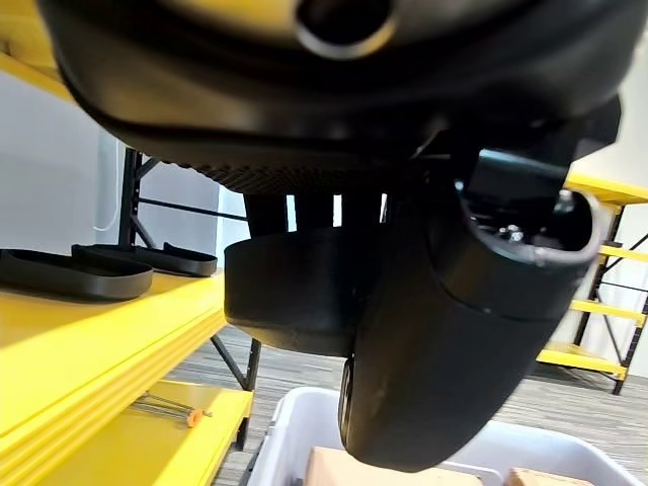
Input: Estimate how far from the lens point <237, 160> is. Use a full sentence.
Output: The camera depth at point <237, 160> is 0.066 meters.
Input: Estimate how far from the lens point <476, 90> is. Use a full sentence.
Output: The camera depth at point <476, 90> is 0.052 meters.
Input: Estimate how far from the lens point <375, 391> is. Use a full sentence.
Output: The camera depth at point <375, 391> is 0.087 meters.
